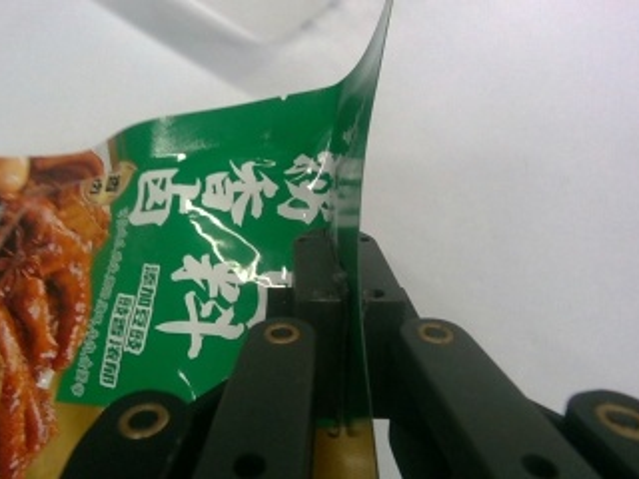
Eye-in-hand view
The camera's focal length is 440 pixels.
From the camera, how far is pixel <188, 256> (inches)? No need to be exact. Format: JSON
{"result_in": 7}
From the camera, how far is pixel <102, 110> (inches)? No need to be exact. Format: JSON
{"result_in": 9}
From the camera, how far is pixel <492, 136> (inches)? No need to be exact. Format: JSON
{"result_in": 8}
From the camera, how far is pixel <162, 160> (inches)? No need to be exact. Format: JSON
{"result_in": 8}
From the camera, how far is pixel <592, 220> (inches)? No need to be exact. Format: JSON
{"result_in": 8}
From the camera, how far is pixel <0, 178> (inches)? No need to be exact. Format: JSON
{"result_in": 8}
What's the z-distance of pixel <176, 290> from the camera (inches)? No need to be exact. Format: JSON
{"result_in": 7}
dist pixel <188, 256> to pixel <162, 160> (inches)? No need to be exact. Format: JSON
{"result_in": 2}
